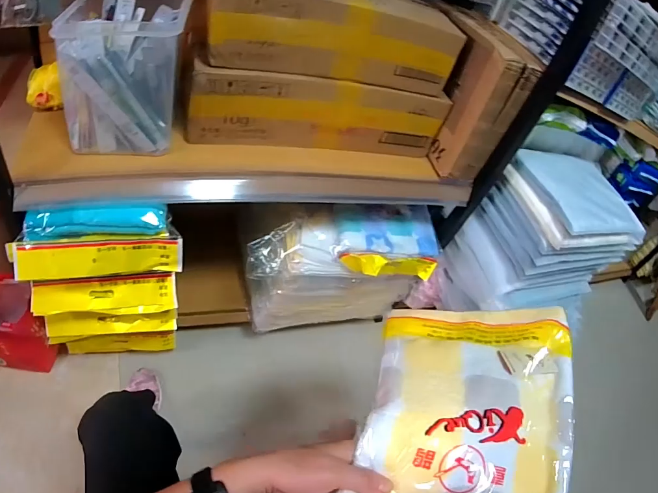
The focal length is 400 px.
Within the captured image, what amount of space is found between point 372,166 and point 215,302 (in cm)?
53.0

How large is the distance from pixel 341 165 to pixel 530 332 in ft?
1.54

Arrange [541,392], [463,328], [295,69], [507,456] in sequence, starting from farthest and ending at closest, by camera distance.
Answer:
1. [295,69]
2. [463,328]
3. [541,392]
4. [507,456]

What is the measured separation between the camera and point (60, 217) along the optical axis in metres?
0.52

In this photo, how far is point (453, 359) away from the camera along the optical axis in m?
0.40

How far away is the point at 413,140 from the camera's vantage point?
76.4 centimetres

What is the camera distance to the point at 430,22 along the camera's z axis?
574 mm

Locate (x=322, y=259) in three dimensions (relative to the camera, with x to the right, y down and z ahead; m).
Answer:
(-0.013, 0.027, 0.809)

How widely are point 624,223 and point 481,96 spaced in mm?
514

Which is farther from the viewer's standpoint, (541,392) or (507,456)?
(541,392)

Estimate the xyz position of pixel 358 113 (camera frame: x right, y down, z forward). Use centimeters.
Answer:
(5.6, -23.2, 67.6)

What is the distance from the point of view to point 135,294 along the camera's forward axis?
0.66m

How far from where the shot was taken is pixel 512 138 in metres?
0.71

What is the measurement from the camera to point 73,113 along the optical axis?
50.8 centimetres

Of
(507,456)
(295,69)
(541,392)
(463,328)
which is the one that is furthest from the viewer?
(295,69)

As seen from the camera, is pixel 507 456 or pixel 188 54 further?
pixel 188 54

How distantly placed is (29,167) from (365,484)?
27.63 inches

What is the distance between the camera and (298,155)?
71.3cm

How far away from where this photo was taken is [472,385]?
360mm

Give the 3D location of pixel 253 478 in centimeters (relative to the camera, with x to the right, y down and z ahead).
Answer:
(-5.8, 19.4, 28.9)

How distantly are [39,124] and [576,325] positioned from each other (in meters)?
1.44

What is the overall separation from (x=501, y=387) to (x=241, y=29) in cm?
55.8
